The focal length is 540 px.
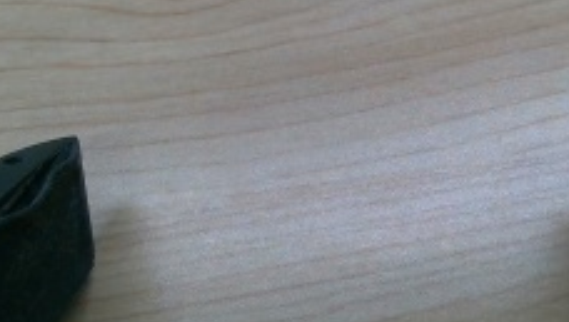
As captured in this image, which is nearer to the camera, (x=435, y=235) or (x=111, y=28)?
(x=435, y=235)

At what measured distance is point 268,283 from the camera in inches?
4.01

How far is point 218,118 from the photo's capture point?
4.57 inches

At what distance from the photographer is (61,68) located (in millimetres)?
122

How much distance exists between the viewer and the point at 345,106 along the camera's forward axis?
4.58 inches

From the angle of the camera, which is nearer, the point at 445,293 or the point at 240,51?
the point at 445,293

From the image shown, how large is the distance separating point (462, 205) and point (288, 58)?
0.049 meters

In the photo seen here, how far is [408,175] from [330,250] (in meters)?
0.022

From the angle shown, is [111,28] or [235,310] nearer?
[235,310]

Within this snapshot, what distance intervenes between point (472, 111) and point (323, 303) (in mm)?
52

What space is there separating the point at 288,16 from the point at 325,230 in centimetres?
5.2

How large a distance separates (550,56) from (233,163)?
0.247ft

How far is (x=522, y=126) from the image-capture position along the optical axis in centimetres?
11.3

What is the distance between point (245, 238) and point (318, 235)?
0.014 m

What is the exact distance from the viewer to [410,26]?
124mm

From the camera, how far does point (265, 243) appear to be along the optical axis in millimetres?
105

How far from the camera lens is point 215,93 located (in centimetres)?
11.8

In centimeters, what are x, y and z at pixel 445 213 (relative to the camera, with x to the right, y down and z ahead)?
(3.2, 1.0, 10.6)

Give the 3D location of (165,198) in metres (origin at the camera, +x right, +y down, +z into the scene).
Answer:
(-0.024, 0.007, 0.109)

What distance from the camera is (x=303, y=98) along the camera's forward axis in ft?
0.385

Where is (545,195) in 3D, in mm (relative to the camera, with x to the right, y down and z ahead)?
(52, 7, 107)
